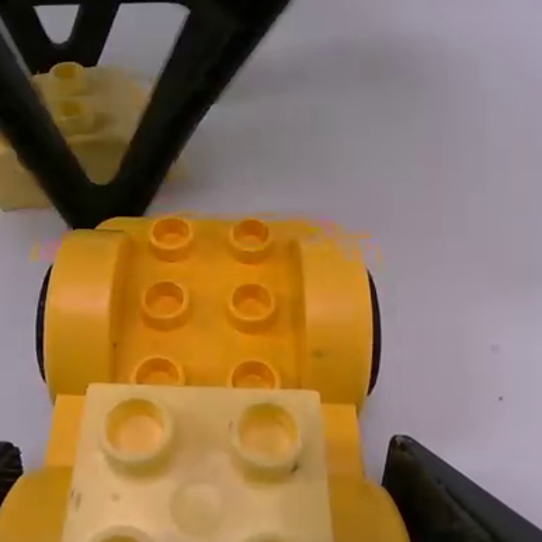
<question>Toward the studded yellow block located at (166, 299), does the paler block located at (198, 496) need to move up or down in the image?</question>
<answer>up</answer>
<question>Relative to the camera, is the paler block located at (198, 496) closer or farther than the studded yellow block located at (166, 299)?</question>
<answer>closer</answer>
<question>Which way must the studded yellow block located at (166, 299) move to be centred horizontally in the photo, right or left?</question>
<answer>right</answer>
